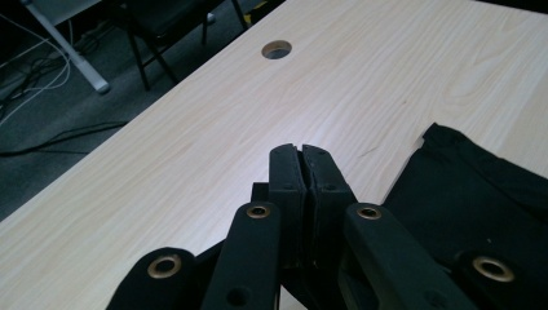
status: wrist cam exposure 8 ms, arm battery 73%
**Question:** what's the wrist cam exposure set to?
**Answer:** The wrist cam exposure is 8 ms.

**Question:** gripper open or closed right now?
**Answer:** The gripper looks closed, with its two fingers together.

**Question:** what is distance of the point at (215, 111) to the camera
Use meters.
**Answer:** 0.398 m

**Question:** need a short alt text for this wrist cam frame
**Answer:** Black gripper over desk beside dark fabric

**Question:** Depth estimate for the cloth seen at (477, 207), please. Use meters.
**Answer:** 0.262 m

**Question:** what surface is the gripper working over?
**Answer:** It's over a light wood-grain tabletop with a round cable hole.

